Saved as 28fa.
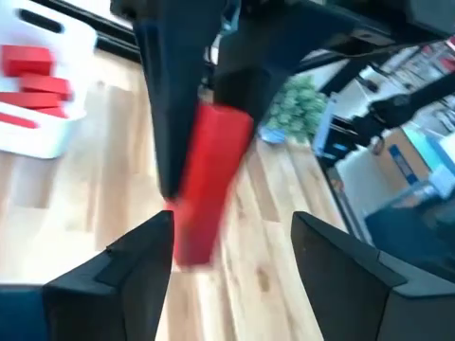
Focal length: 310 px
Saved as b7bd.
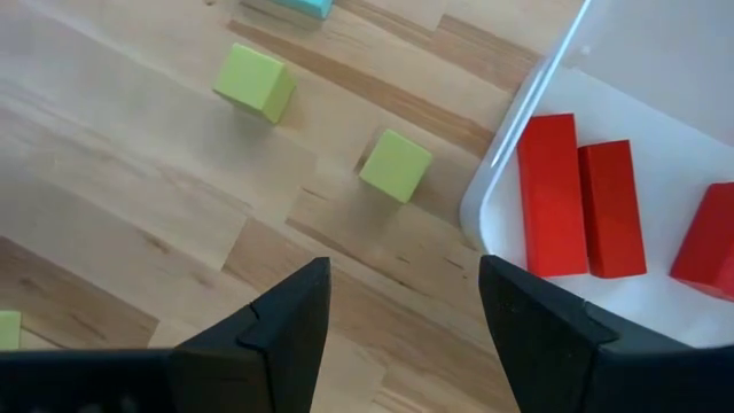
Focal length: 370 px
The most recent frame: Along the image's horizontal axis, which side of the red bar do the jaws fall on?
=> Left.
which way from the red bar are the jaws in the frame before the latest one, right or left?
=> Right.
